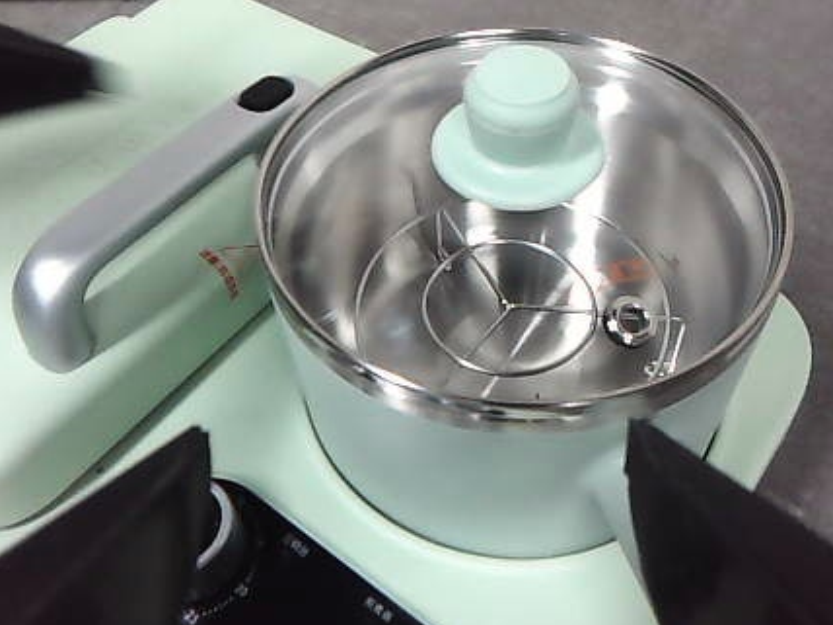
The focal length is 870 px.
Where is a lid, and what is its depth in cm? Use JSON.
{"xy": [448, 172], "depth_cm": 24.2}
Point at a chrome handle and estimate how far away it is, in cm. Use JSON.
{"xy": [94, 234], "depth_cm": 28.2}
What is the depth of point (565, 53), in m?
0.296
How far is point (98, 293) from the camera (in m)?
0.294
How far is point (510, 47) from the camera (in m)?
0.239
